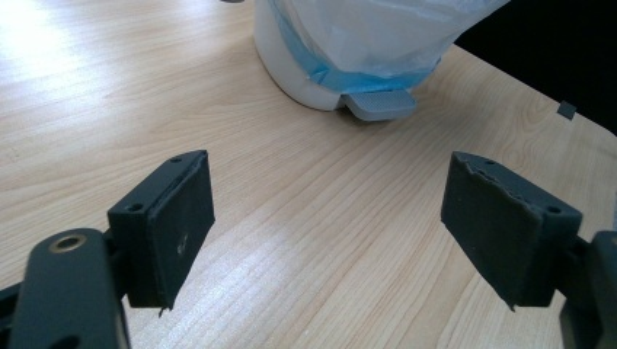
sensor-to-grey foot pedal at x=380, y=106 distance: 28.4 cm
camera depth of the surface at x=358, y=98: 28.5 cm
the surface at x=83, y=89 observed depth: 25.6 cm
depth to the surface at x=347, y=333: 18.2 cm
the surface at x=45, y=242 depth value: 6.8 cm
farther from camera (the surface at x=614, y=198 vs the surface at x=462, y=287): The surface at x=614, y=198
